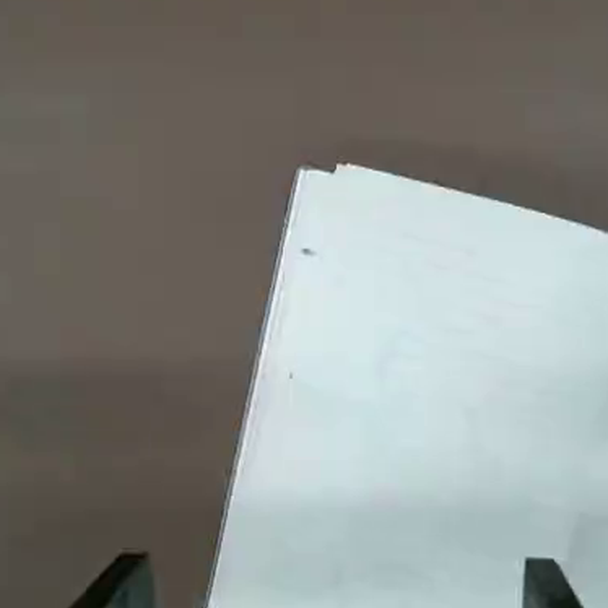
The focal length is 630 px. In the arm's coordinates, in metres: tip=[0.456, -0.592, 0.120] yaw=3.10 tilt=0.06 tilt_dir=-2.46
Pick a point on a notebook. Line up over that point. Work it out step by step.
Notebook: pixel (496, 384)
Going straight down, the gripper lands at: (347, 455)
Error right in the image ≈ 0.064 m
Error up in the image ≈ 0.031 m
Image right, in the arm's axes = (cos(yaw), sin(yaw)) = (cos(3.10), sin(3.10)) = (-0.999, 0.042)
Image up, in the arm's axes = (-sin(yaw), cos(yaw)) = (-0.042, -0.999)
Move = error right * image right + error up * image up = 0.064 * (-0.999, 0.042) + 0.031 * (-0.042, -0.999) = (-0.065, -0.028) m
New position = tip + move = (0.456, -0.592) + (-0.065, -0.028) = (0.391, -0.620) m
Distance to move = sqrt((-0.065)^2 + (-0.028)^2) = 0.071 m
Already lined up (within 0.02 m)? 0.071 >= 0.02, so no
